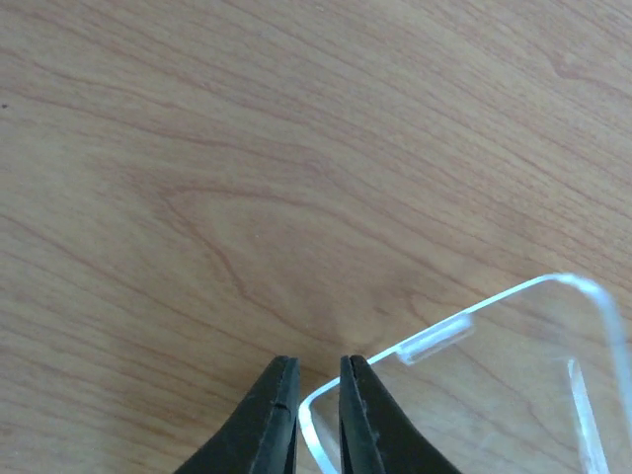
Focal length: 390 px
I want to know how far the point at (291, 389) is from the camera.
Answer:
8.5 centimeters.
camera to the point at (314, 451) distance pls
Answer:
9.7 centimeters.
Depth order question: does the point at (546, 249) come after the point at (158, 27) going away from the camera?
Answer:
Yes.
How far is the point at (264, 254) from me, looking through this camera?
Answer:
9.8 centimeters.
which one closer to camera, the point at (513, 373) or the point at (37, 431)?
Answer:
The point at (37, 431).
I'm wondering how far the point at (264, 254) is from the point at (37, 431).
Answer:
6.3 centimeters.
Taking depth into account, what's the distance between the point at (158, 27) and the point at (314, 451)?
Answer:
11.3 centimeters.
